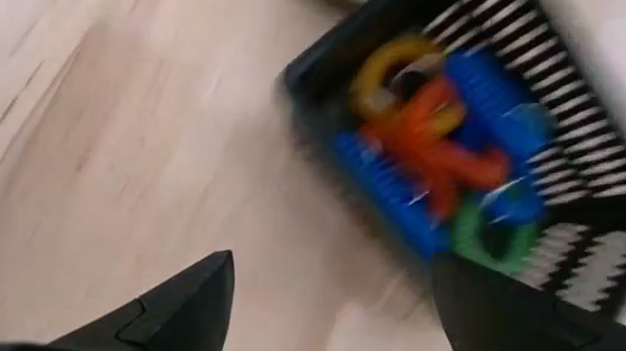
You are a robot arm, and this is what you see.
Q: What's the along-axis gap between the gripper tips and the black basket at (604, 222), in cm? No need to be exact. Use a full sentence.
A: Projected onto the approach axis, the distance from the fingertips to the black basket at (604, 222) comes to 8 cm.
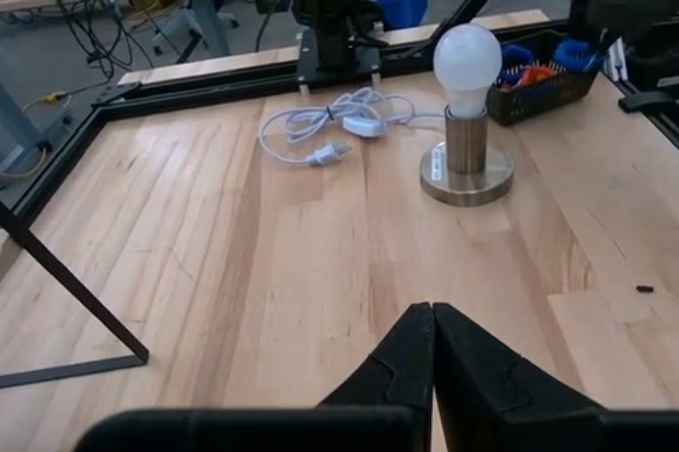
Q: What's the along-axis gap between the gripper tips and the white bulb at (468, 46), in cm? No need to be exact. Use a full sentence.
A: Projected onto the approach axis, the distance from the fingertips to the white bulb at (468, 46) comes to 31 cm.
